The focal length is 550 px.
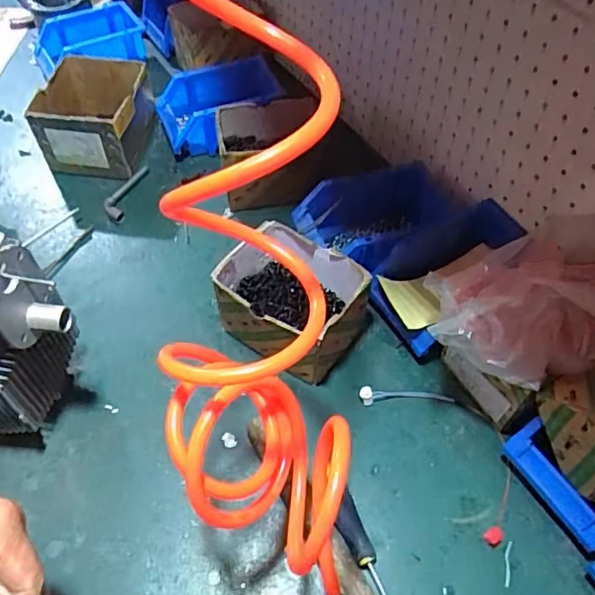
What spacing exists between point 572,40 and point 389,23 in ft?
0.884

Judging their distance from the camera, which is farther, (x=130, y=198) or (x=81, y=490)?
(x=130, y=198)

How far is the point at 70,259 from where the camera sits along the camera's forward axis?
72.5 cm

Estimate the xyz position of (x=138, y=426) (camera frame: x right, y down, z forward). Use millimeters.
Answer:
(-168, 136, 576)

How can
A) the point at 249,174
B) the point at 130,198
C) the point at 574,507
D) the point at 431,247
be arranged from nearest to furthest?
the point at 249,174 → the point at 574,507 → the point at 431,247 → the point at 130,198

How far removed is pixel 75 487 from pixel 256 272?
29.9 cm

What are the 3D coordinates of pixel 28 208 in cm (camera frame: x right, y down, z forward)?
(-38.2, -12.6, 77.6)

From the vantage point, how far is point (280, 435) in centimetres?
42.9

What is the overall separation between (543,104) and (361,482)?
1.390ft

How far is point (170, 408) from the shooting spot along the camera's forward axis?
14.90 inches

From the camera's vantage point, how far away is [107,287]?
0.697 metres

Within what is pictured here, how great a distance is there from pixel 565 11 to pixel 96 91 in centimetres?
65.8

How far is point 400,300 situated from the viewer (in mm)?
610

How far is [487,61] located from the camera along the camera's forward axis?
58.7 cm

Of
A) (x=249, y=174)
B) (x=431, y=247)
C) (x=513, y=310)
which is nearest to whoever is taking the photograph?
(x=249, y=174)

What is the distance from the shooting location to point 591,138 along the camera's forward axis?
0.519m

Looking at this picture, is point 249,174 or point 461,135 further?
point 461,135

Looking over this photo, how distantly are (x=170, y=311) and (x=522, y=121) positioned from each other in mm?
451

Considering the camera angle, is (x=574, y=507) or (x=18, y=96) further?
(x=18, y=96)

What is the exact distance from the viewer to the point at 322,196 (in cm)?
70.7

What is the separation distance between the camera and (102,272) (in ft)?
2.332

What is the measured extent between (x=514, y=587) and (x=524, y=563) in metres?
0.025

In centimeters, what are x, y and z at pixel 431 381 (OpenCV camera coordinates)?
(15.1, 9.4, 61.9)
